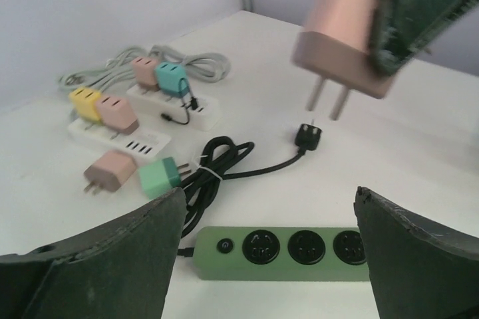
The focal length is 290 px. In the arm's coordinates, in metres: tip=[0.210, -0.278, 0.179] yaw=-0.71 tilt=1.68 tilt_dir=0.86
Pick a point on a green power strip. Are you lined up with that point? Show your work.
Green power strip: at (270, 254)
Going straight down, the gripper lands at: (270, 309)
Gap right in the image ≈ -0.001 m
Gap up in the image ≈ 0.039 m
Image right, in the arm's axes = (cos(yaw), sin(yaw)) = (cos(-0.71), sin(-0.71)) = (0.758, -0.652)
Image up, in the arm's axes = (-sin(yaw), cos(yaw)) = (0.652, 0.758)
Move = gap right × image right + gap up × image up = -0.001 × (0.758, -0.652) + 0.039 × (0.652, 0.758) = (0.025, 0.030) m
Target = tip + move = (0.210, -0.278) + (0.025, 0.030) = (0.235, -0.248) m
Length of the move = √(0.025² + 0.030²) = 0.039 m
Lined up (within 0.02 m)? 0.039 ≥ 0.02, so no
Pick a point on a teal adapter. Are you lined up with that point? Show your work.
Teal adapter: at (172, 81)
Going straight down, the gripper lands at: (270, 309)
Gap right in the image ≈ -0.152 m
Gap up in the image ≈ 0.306 m
Image right, in the arm's axes = (cos(yaw), sin(yaw)) = (cos(-0.71), sin(-0.71)) = (0.758, -0.652)
Image up, in the arm's axes = (-sin(yaw), cos(yaw)) = (0.652, 0.758)
Move = gap right × image right + gap up × image up = -0.152 × (0.758, -0.652) + 0.306 × (0.652, 0.758) = (0.084, 0.331) m
Target = tip + move = (0.210, -0.278) + (0.084, 0.331) = (0.294, 0.053) m
Length of the move = √(0.084² + 0.331²) = 0.341 m
Lined up (within 0.02 m)? 0.341 ≥ 0.02, so no
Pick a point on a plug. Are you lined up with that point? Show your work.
Plug: at (307, 139)
Going straight down, the gripper lands at: (270, 309)
Gap right in the image ≈ 0.052 m
Gap up in the image ≈ 0.217 m
Image right, in the arm's axes = (cos(yaw), sin(yaw)) = (cos(-0.71), sin(-0.71)) = (0.758, -0.652)
Image up, in the arm's axes = (-sin(yaw), cos(yaw)) = (0.652, 0.758)
Move = gap right × image right + gap up × image up = 0.052 × (0.758, -0.652) + 0.217 × (0.652, 0.758) = (0.181, 0.131) m
Target = tip + move = (0.210, -0.278) + (0.181, 0.131) = (0.391, -0.147) m
Length of the move = √(0.181² + 0.131²) = 0.223 m
Lined up (within 0.02 m)? 0.223 ≥ 0.02, so no
